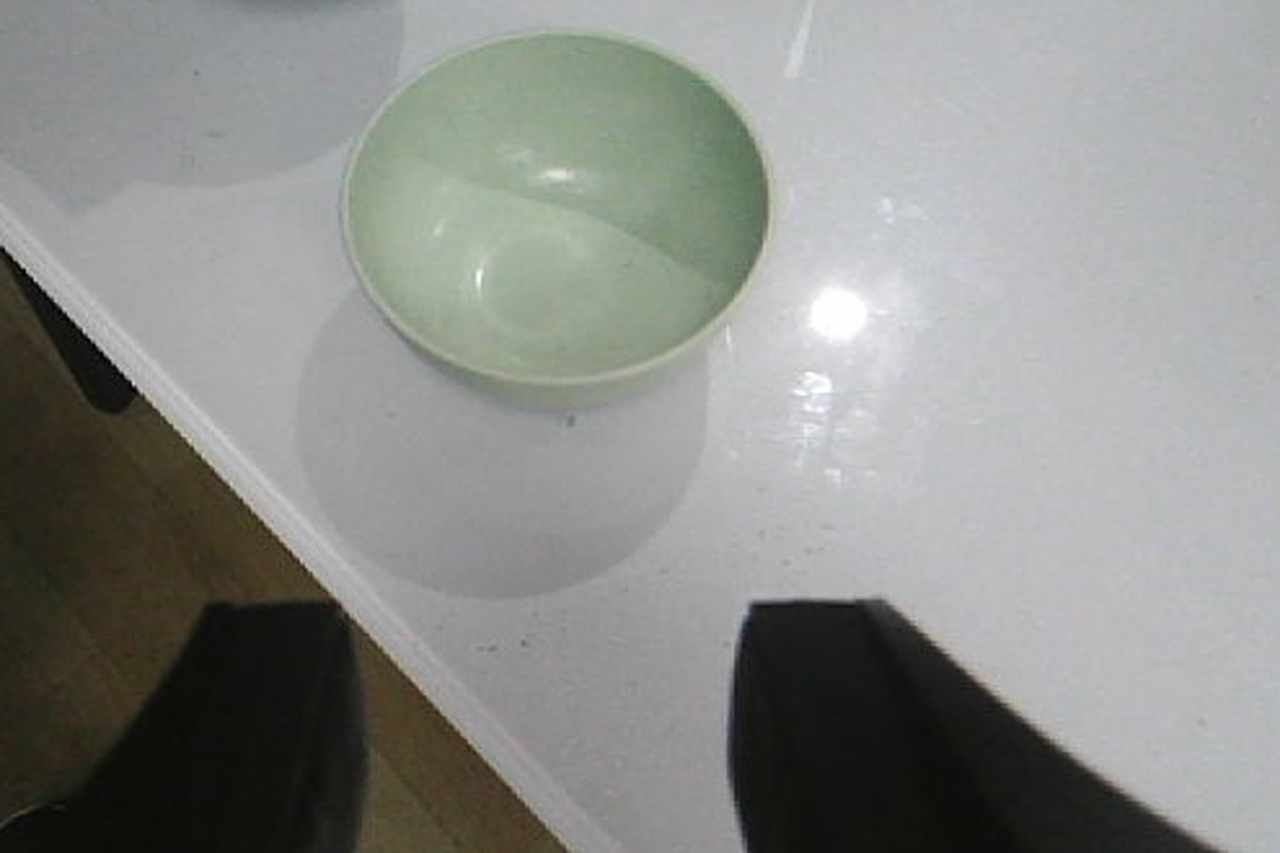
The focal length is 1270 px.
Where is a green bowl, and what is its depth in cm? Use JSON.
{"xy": [557, 205], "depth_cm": 46.1}
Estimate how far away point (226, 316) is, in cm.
44.1
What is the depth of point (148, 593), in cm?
120.8
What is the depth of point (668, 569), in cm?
39.2
